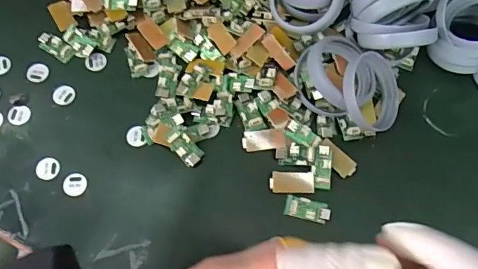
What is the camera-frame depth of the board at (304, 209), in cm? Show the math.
Edges: (285, 203), (330, 215)
Real size parallel to the image plane ≈ 3.4 cm
Size in the image = √((330 − 285)² + (215 − 203)²) = 47 px
Focal length ≈ 440 px
Depth = focal length × real size ÷ size in the image = 440 × 3.4 ÷ 47 = 31.8 cm
